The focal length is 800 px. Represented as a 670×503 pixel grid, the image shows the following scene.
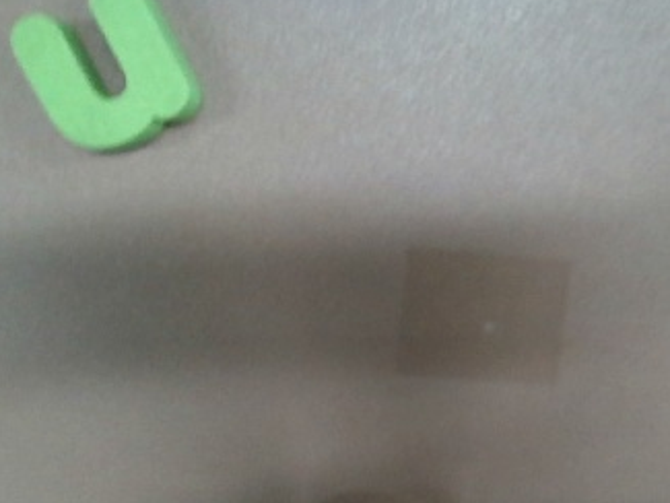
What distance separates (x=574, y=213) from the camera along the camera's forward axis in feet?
0.459

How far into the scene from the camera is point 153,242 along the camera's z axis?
0.148 meters

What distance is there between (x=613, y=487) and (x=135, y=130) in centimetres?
10.7

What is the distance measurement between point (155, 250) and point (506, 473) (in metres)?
0.077

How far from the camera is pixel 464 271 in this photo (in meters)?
0.143

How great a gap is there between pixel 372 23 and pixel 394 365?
60 mm

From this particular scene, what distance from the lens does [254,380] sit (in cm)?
14.9

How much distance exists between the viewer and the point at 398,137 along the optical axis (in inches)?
5.58

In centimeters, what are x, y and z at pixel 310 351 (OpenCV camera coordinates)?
(-0.4, 1.9, 14.8)

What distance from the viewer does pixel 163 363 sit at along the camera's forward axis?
15.1cm

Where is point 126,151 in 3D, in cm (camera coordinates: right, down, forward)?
(-3.6, -1.7, 14.7)

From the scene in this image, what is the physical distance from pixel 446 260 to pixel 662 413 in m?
0.050

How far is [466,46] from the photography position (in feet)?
0.455

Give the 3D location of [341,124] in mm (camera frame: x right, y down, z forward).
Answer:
(1, -22, 143)

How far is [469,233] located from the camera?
0.142 metres

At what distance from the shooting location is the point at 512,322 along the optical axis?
143 millimetres

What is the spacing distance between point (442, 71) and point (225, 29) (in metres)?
0.038

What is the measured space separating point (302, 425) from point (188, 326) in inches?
1.09
